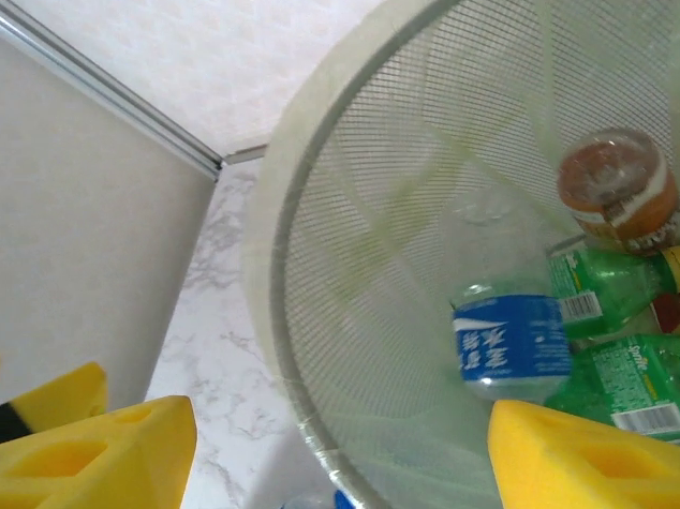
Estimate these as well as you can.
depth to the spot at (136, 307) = 29.7 inches.
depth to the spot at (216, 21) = 21.4 inches.
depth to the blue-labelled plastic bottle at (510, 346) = 9.5 inches.
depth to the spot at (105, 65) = 26.7 inches.
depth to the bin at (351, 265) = 9.9 inches.
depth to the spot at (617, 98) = 9.6 inches.
